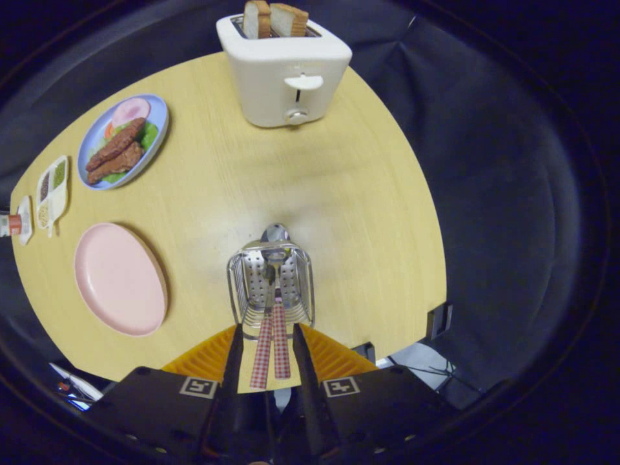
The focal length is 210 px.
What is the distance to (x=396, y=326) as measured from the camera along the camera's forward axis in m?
0.306

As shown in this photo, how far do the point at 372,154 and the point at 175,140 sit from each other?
0.312 metres

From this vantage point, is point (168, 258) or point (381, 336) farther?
point (381, 336)

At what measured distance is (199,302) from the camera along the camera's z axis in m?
0.251

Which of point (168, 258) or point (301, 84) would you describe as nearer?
point (301, 84)

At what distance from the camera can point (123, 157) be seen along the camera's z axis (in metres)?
0.188

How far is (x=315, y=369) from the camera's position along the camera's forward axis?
3.13 inches

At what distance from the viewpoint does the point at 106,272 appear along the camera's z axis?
8.24 inches

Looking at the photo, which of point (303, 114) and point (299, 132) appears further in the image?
point (299, 132)

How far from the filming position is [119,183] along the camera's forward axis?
0.196 metres

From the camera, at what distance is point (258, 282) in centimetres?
23.9

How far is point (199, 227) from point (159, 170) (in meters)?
0.127

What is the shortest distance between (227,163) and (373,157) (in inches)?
8.90

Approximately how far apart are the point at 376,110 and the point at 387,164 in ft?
0.435

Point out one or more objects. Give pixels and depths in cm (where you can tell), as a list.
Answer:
- wire cutlery holder (270, 285)
- bottle (0, 225)
- small divided dish (51, 186)
- pink plate (120, 278): 21.7 cm
- spoon bowl (274, 234): 22.3 cm
- white toaster (284, 70)

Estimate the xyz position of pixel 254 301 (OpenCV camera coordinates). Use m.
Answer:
(-0.068, 0.099, 0.241)

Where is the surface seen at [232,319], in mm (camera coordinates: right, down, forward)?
(-107, 145, 260)

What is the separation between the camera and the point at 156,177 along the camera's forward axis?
23.7 centimetres
